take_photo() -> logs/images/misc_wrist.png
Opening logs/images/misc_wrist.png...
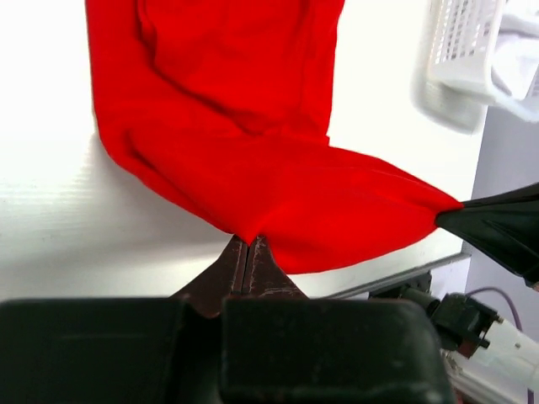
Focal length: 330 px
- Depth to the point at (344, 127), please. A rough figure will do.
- 44 centimetres
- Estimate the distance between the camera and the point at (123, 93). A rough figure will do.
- 27 centimetres
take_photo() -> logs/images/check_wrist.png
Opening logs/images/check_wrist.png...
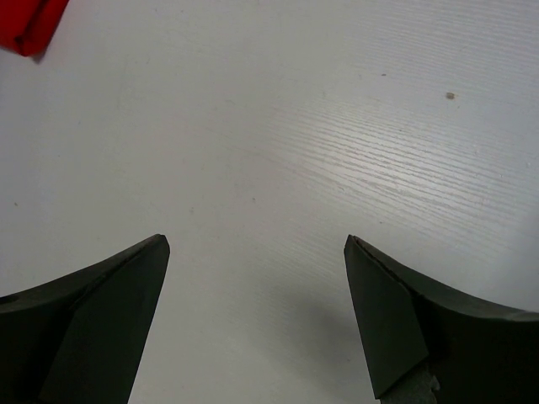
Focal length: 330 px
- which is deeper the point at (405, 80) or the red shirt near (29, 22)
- The red shirt near (29, 22)
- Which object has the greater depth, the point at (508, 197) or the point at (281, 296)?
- The point at (281, 296)
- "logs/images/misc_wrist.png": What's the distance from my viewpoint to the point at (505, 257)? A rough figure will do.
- 27 centimetres
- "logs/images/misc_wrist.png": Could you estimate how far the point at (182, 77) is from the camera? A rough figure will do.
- 29 centimetres
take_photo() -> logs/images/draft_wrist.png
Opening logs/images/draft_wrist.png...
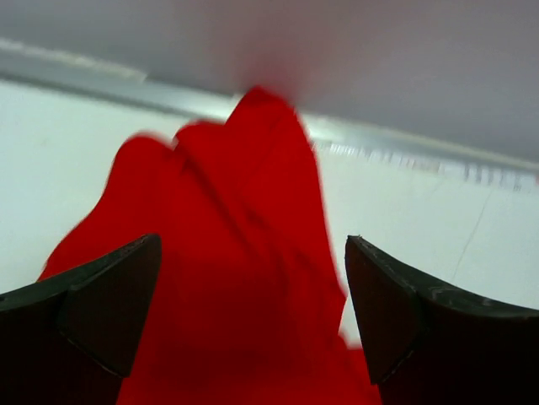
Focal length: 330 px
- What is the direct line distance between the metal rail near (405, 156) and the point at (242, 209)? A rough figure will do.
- 15 centimetres
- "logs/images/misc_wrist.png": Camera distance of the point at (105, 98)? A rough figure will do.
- 26 centimetres
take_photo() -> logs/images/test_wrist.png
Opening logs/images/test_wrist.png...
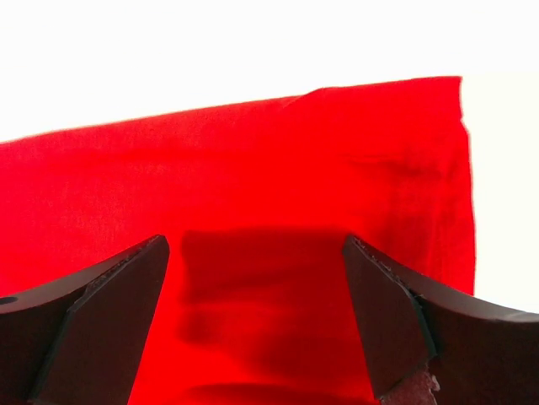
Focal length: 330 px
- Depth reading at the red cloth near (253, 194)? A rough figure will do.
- 15 centimetres
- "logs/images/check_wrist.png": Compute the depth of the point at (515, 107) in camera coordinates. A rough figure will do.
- 24 centimetres
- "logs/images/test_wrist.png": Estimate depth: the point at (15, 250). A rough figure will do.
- 17 centimetres
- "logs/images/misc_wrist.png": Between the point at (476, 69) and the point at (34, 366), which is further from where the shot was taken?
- The point at (476, 69)
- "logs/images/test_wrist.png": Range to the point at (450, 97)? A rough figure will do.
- 13 centimetres
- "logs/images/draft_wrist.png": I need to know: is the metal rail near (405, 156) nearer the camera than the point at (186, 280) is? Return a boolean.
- False
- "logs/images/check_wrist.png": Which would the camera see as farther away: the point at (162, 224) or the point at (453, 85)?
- The point at (162, 224)
